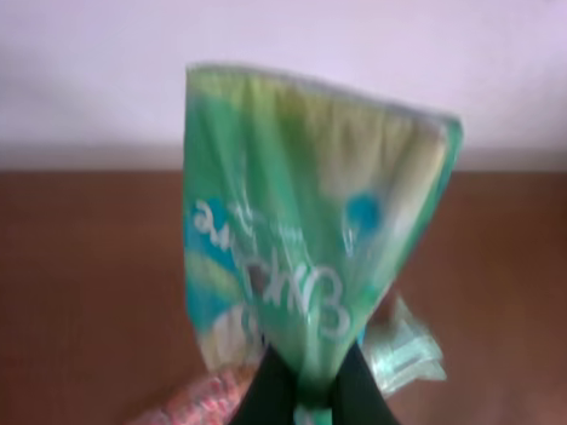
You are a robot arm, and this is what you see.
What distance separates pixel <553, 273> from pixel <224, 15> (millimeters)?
668 mm.
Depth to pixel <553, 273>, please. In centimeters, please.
65.4 cm.
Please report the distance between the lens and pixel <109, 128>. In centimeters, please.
50.5 cm.
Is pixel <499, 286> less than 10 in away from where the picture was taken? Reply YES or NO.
NO.
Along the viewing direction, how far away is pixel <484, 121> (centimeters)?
62.2 cm.
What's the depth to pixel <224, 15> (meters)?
0.398 m.
